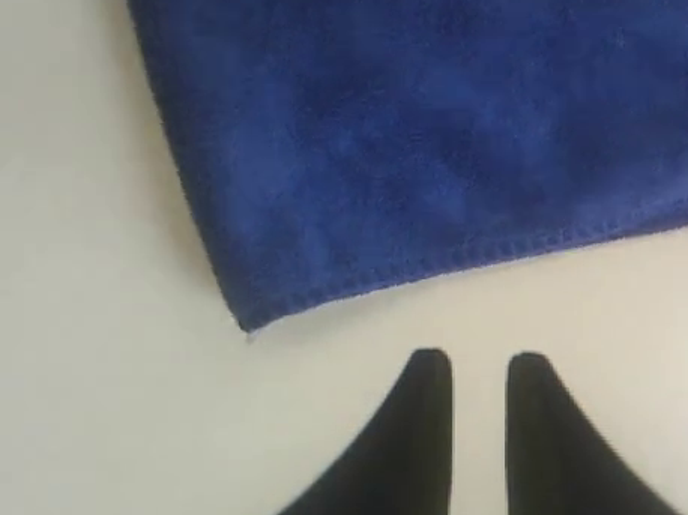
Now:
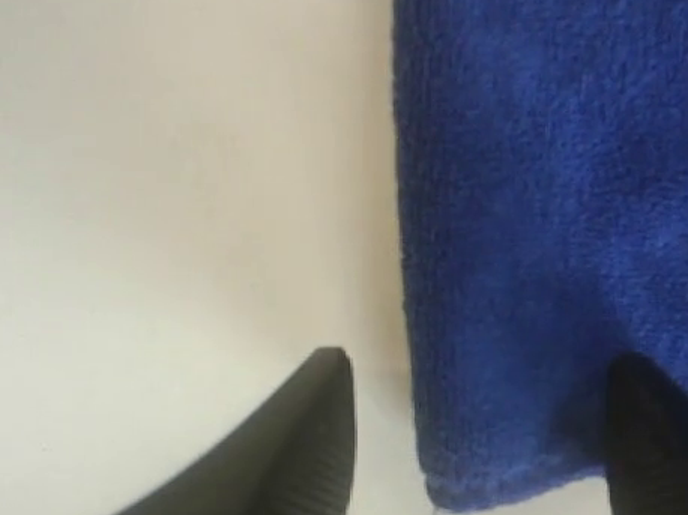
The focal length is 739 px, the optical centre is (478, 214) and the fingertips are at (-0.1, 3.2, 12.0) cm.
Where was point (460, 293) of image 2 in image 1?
[223, 195]
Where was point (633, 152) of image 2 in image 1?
[311, 95]
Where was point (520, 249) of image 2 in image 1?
[257, 165]
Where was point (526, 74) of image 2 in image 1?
[232, 58]
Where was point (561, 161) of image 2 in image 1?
[268, 107]
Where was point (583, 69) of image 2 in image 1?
[265, 52]
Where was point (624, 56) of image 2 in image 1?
[287, 41]
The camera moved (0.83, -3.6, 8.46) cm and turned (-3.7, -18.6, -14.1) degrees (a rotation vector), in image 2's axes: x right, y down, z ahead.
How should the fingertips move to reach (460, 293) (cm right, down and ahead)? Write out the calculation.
In image 1: (223, 195)
Lens distortion: small
With the camera's turn undone = (223, 195) rotated by (3.7, 18.6, 14.1) degrees = (487, 119)
Shift in y = 119 - 293 = -174 px
Pixels from centre = 119 - 214 = -95 px
Depth = (focal length · move down - pixels from centre · move ahead) / shift = (739 · (-3.6) - (-95) · 8.46) / (-174) = (-2660.4 - (-803.7)) / (-174) = -1856.7 / (-174) = 10.7 cm
Right of the camera = (x - centre x) · depth / focal length = (460 - 478) · 10.7 / 739 = -0.3 cm
Down from the camera = (y - centre y) · depth / focal length = (293 - 214) · 10.7 / 739 = 1.1 cm
Offset = (right, down, depth) - fingertips = (-0.3, 1.1, 10.7) - (-0.1, 3.2, 12.0) = (-0.2, -2.1, -1.3) cm
Between the fingers? no
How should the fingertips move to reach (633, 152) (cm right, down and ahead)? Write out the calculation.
In image 1: (311, 95)
Lens distortion: small
With the camera's turn undone = (311, 95) rotated by (3.7, 18.6, 14.1) degrees = (591, 40)
Shift in y = 40 - 152 = -112 px
Pixels from centre = 40 - 214 = -174 px
Depth = (focal length · move down - pixels from centre · move ahead) / shift = (739 · (-3.6) - (-174) · 8.46) / (-112) = (-2660.4 - (-1472.04)) / (-112) = -1188.36 / (-112) = 10.6 cm
Right of the camera = (x - centre x) · depth / focal length = (633 - 478) · 10.6 / 739 = 2.2 cm
Down from the camera = (y - centre y) · depth / focal length = (152 - 214) · 10.6 / 739 = -0.9 cm
Offset = (right, down, depth) - fingertips = (2.2, -0.9, 10.6) - (-0.1, 3.2, 12.0) = (2.3, -4.1, -1.4) cm
Between the fingers? no
